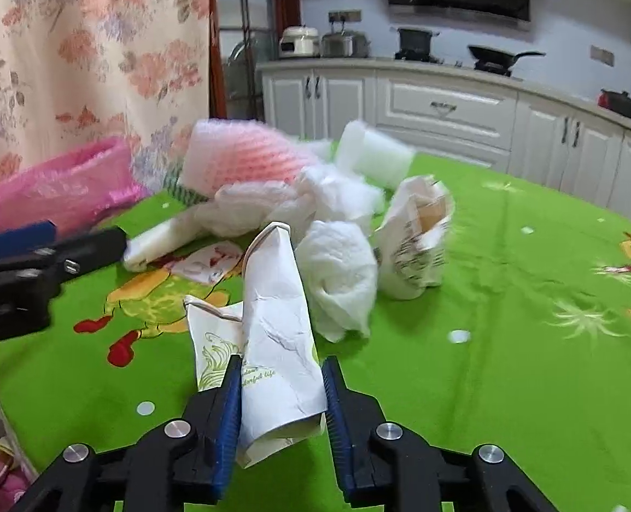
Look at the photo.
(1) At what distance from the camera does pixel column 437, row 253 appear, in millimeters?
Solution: around 199 mm
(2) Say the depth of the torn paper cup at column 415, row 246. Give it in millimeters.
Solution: around 190 mm
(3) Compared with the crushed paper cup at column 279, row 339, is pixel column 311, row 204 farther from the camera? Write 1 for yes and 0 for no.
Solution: 1
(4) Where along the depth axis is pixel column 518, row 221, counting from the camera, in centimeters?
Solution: around 32.4 cm
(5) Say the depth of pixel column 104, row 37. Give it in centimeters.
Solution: around 47.0 cm
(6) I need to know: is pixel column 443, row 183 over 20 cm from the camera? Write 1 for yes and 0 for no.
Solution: 1
